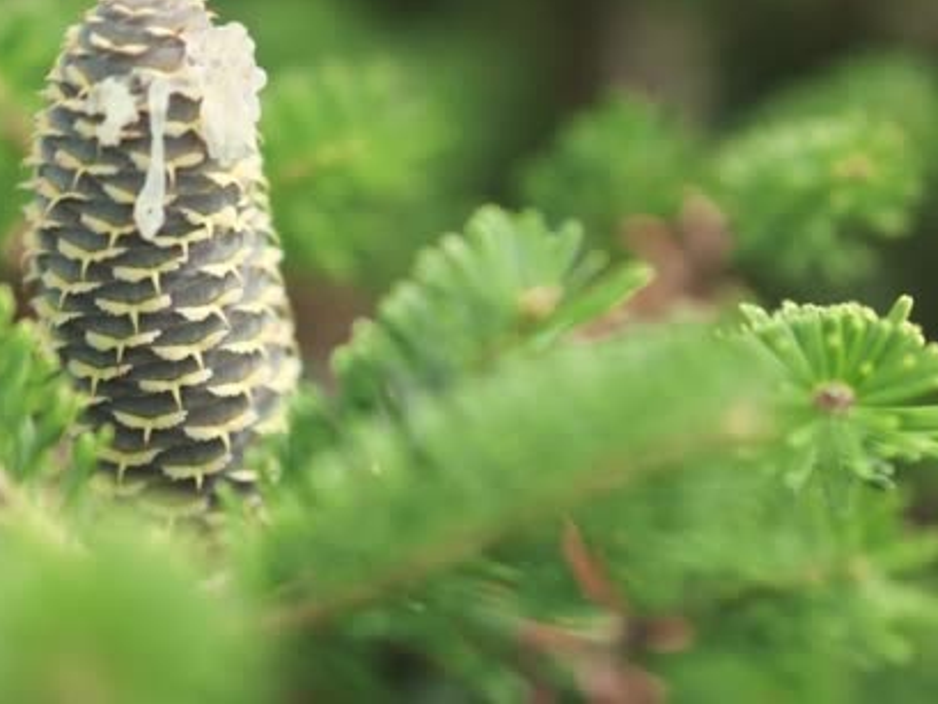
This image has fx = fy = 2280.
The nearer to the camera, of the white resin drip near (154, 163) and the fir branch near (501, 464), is the fir branch.
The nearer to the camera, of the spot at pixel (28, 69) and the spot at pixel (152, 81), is the spot at pixel (152, 81).
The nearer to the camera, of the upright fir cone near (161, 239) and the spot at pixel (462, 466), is the spot at pixel (462, 466).
